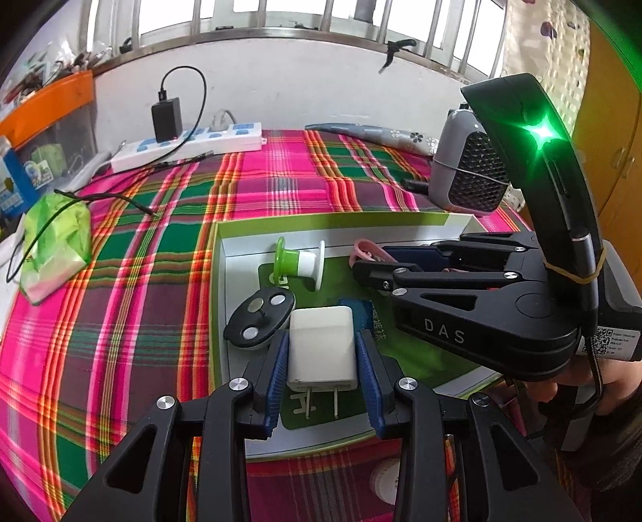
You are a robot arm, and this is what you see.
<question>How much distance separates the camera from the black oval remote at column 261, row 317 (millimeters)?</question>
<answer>133</answer>
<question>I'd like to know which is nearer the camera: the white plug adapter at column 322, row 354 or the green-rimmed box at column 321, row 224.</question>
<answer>white plug adapter</answer>
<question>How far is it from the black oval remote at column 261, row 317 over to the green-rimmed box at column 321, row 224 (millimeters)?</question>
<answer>84</answer>
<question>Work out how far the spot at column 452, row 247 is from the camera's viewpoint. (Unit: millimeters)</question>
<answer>148</answer>
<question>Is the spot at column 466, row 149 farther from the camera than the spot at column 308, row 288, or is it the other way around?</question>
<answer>spot at column 466, row 149</answer>
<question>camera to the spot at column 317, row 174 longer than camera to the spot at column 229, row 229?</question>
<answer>Yes.</answer>
